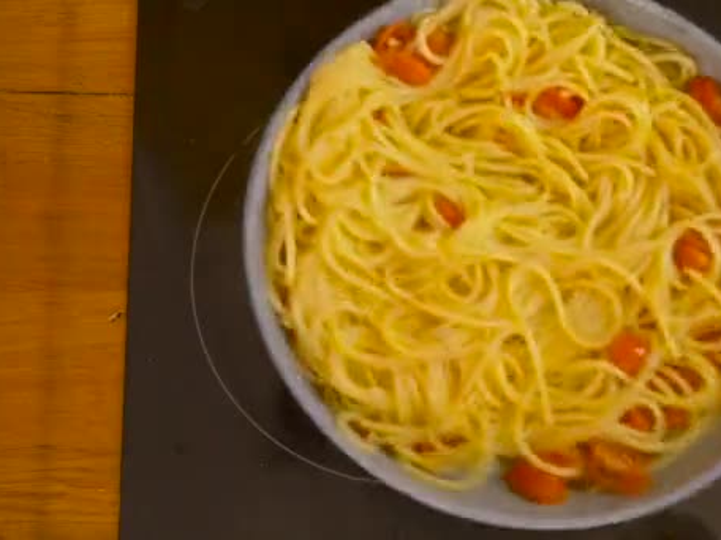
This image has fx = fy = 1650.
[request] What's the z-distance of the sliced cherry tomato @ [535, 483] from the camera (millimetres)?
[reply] Approximately 748 millimetres.
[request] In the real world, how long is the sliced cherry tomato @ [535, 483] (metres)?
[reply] Approximately 0.029 metres.
